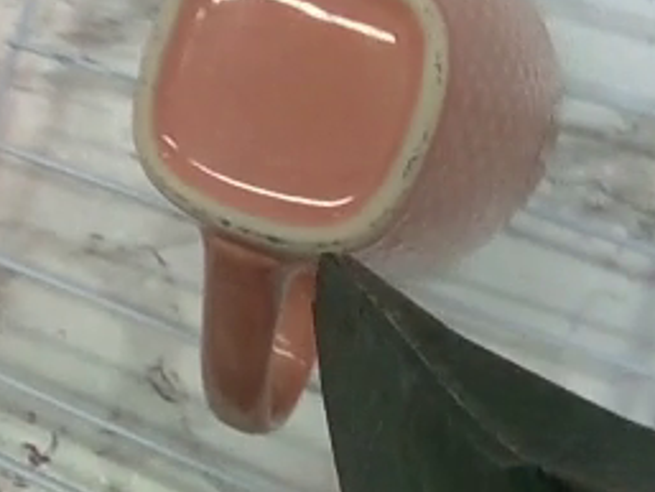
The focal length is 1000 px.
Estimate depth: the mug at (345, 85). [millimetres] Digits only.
150
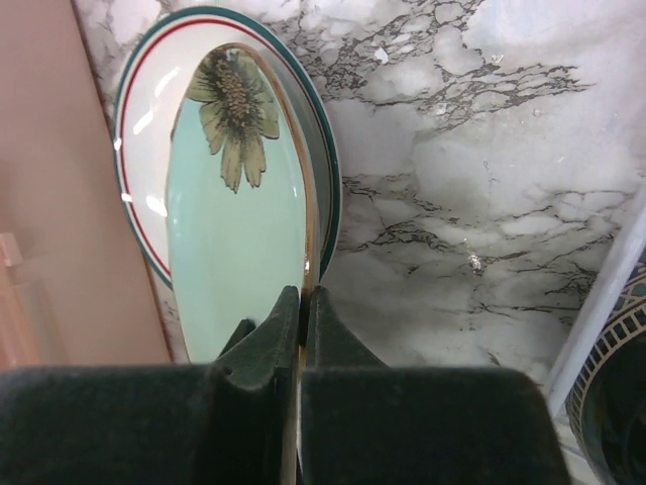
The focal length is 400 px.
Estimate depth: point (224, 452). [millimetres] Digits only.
42
